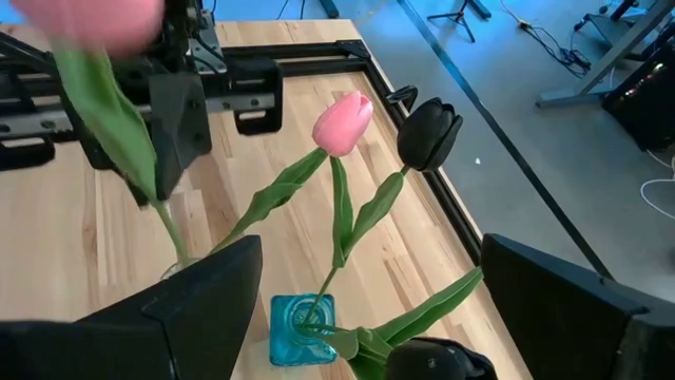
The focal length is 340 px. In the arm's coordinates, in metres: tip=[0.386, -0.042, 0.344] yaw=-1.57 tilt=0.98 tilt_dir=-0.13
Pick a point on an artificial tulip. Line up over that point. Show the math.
Artificial tulip: pixel (429, 128)
Spot straight below the gripper: (293, 379)
Gap right in the image: about 0.051 m
Gap up in the image: about 0.106 m
Image right, in the arm's axes = (cos(yaw), sin(yaw)) = (cos(-1.57), sin(-1.57)) = (0.001, -1.000)
Image up, in the arm's axes = (-sin(yaw), cos(yaw)) = (1.000, 0.001)
Move = gap right * image right + gap up * image up = 0.051 * (0.001, -1.000) + 0.106 * (1.000, 0.001) = (0.106, -0.051) m
Target = tip + move = (0.386, -0.042) + (0.106, -0.051) = (0.492, -0.093) m
Length of the move = sqrt(0.106^2 + (-0.051)^2) = 0.118 m
Already lined up (within 0.02 m)? 0.118 >= 0.02, so no
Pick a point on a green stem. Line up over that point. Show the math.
Green stem: pixel (331, 276)
Spot straight below the gripper: (293, 379)
Gap right in the image: about 0.014 m
Gap up in the image: about 0.062 m
Image right, in the arm's axes = (cos(yaw), sin(yaw)) = (cos(-1.57), sin(-1.57)) = (0.001, -1.000)
Image up, in the arm's axes = (-sin(yaw), cos(yaw)) = (1.000, 0.001)
Move = gap right * image right + gap up * image up = 0.014 * (0.001, -1.000) + 0.062 * (1.000, 0.001) = (0.062, -0.014) m
Target = tip + move = (0.386, -0.042) + (0.062, -0.014) = (0.448, -0.056) m
Length of the move = sqrt(0.062^2 + (-0.014)^2) = 0.064 m
Already lined up (within 0.02 m)? 0.064 >= 0.02, so no
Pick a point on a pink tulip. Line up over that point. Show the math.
Pink tulip: pixel (341, 126)
Spot straight below the gripper: (293, 379)
Gap right in the image: about -0.002 m
Gap up in the image: about 0.114 m
Image right, in the arm's axes = (cos(yaw), sin(yaw)) = (cos(-1.57), sin(-1.57)) = (0.001, -1.000)
Image up, in the arm's axes = (-sin(yaw), cos(yaw)) = (1.000, 0.001)
Move = gap right * image right + gap up * image up = -0.002 * (0.001, -1.000) + 0.114 * (1.000, 0.001) = (0.114, 0.002) m
Target = tip + move = (0.386, -0.042) + (0.114, 0.002) = (0.500, -0.040) m
Length of the move = sqrt(0.114^2 + 0.002^2) = 0.114 m
Already lined up (within 0.02 m)? 0.114 >= 0.02, so no
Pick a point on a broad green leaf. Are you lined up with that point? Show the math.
Broad green leaf: pixel (408, 325)
Spot straight below the gripper: (293, 379)
Gap right in the image: about 0.057 m
Gap up in the image: about 0.009 m
Image right, in the arm's axes = (cos(yaw), sin(yaw)) = (cos(-1.57), sin(-1.57)) = (0.001, -1.000)
Image up, in the arm's axes = (-sin(yaw), cos(yaw)) = (1.000, 0.001)
Move = gap right * image right + gap up * image up = 0.057 * (0.001, -1.000) + 0.009 * (1.000, 0.001) = (0.009, -0.057) m
Target = tip + move = (0.386, -0.042) + (0.009, -0.057) = (0.395, -0.099) m
Length of the move = sqrt(0.009^2 + (-0.057)^2) = 0.058 m
Lined up (within 0.02 m)? 0.058 >= 0.02, so no
